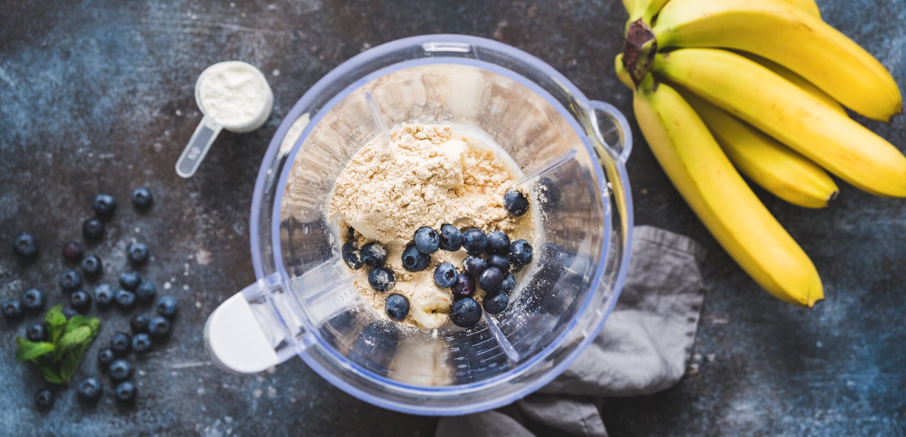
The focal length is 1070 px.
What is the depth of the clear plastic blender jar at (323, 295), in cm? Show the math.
Edge pixels: (249, 223), (631, 223)
True size ≈ 24.0 cm
Size in the image = 631 - 249 = 382 px
Depth = focal length * true size / size in the image = 1070 * 24.0 / 382 = 67.2 cm
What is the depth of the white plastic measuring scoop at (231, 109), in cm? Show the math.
Edge pixels: (175, 165), (273, 95)
True size ≈ 8.4 cm
Size in the image = sqrt((273 - 175)^2 + (165 - 95)^2) = 120 px
Depth = focal length * true size / size in the image = 1070 * 8.4 / 120 = 74.9 cm
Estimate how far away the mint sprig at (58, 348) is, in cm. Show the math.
Edge pixels: (85, 315), (46, 380)
True size ≈ 5.3 cm
Size in the image = sqrt((85 - 46)^2 + (380 - 315)^2) = 76 px
Depth = focal length * true size / size in the image = 1070 * 5.3 / 76 = 74.6 cm
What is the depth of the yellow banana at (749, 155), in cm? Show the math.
Edge pixels: (684, 98), (837, 187)
True size ≈ 11.9 cm
Size in the image = sqrt((837 - 684)^2 + (187 - 98)^2) = 177 px
Depth = focal length * true size / size in the image = 1070 * 11.9 / 177 = 71.9 cm
